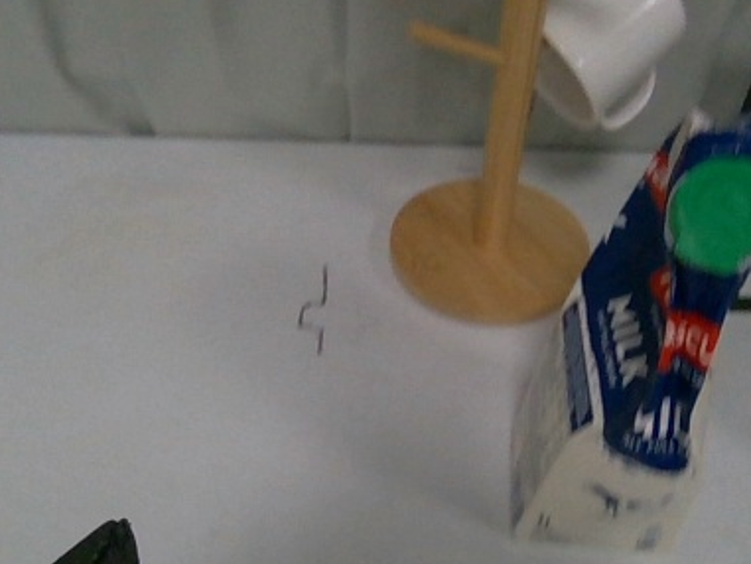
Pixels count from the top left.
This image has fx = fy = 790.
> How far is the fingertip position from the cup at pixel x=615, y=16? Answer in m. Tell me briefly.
0.360 m in a straight line.
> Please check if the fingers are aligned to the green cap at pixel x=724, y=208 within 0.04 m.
no
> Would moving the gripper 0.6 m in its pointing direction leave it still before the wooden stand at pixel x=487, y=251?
no
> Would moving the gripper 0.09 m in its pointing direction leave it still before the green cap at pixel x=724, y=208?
yes
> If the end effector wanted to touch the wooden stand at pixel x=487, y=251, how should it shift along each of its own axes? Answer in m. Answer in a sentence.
Move the gripper 0.063 m to the right, 0.114 m down and 0.379 m forward.
